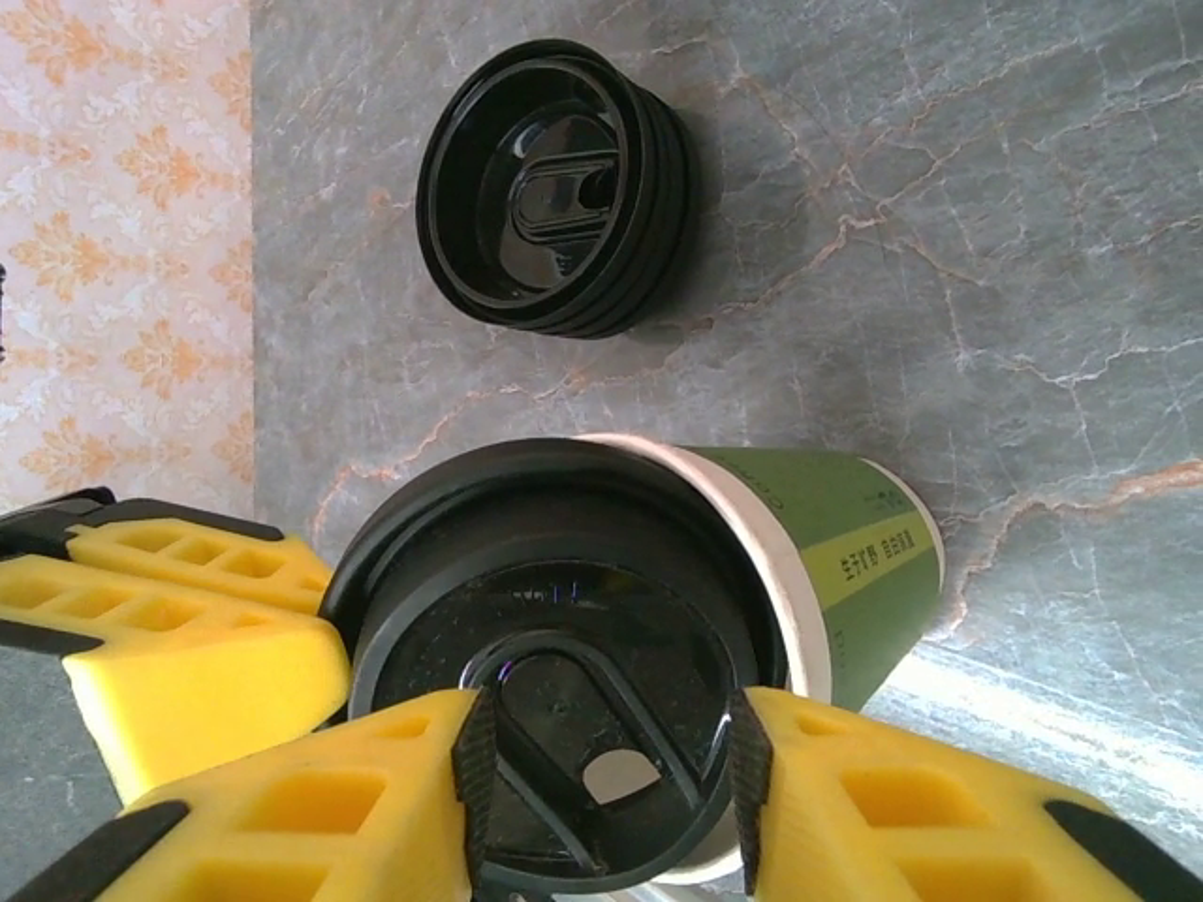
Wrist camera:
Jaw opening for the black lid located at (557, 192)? About 9.6cm
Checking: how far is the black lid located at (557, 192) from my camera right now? About 24.3cm
